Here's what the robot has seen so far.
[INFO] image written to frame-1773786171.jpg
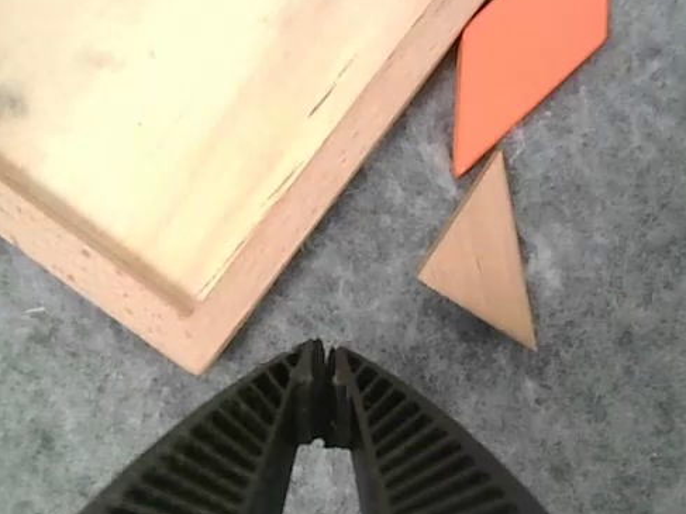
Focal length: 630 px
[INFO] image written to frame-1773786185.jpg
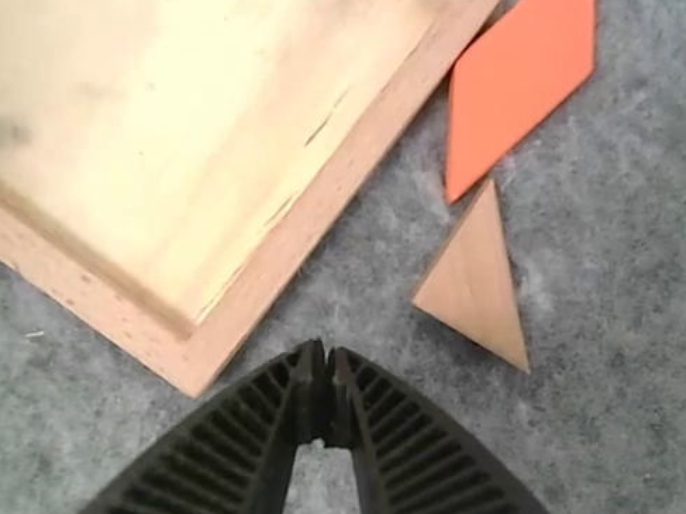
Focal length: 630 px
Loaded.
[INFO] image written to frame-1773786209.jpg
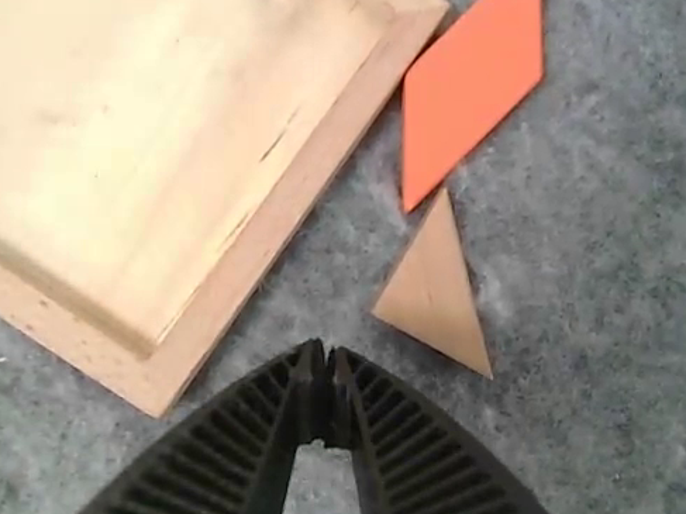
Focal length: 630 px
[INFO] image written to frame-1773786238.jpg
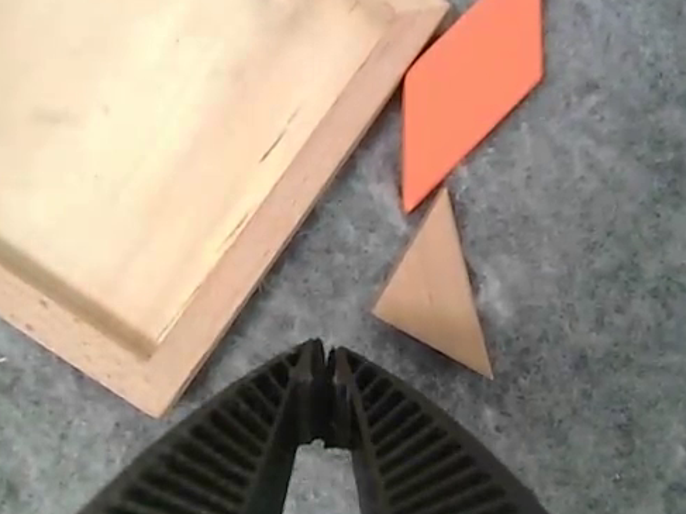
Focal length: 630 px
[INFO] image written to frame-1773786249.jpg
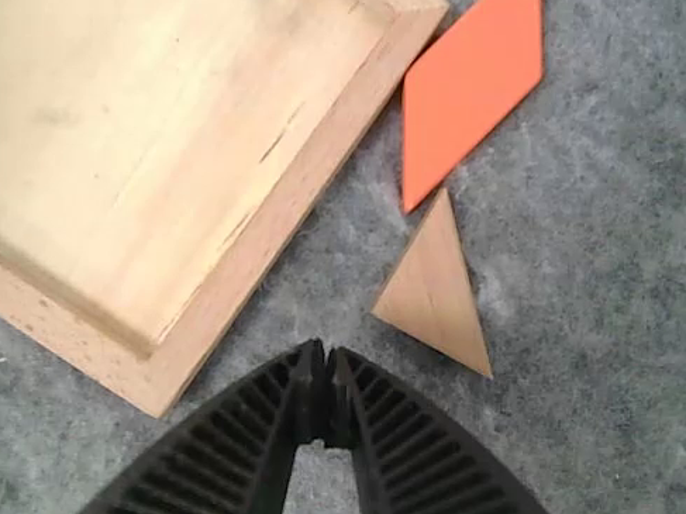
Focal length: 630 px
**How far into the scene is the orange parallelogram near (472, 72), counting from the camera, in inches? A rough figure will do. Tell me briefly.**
6 inches from the camera.

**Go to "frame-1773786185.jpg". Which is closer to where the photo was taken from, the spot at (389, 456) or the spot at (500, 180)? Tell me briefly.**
The closer one is the spot at (389, 456).

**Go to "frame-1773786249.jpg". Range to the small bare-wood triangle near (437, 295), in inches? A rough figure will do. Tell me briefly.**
That's 6 inches.

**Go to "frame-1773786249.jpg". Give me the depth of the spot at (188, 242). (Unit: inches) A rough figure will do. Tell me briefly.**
Somewhere near 6 inches.

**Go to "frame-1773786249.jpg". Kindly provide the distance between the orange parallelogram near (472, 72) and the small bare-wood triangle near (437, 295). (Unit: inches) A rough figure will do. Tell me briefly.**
~2 inches

